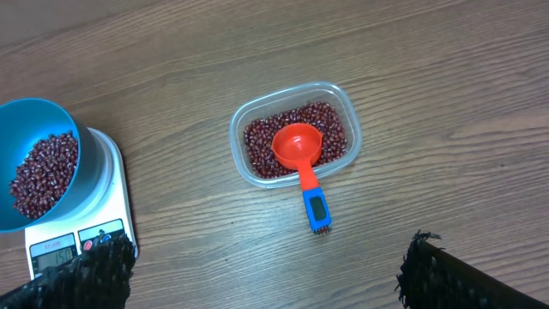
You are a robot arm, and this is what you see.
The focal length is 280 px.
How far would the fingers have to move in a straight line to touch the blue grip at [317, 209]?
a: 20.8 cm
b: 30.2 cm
a
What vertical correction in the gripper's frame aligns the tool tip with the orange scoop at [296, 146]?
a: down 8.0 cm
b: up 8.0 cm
a
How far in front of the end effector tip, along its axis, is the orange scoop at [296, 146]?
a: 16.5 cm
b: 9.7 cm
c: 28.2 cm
c
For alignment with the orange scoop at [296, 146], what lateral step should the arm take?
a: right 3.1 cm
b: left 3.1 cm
a
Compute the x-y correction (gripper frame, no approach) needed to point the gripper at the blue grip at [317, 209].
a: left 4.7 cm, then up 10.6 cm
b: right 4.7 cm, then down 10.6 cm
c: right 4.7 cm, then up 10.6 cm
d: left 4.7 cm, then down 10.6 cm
b
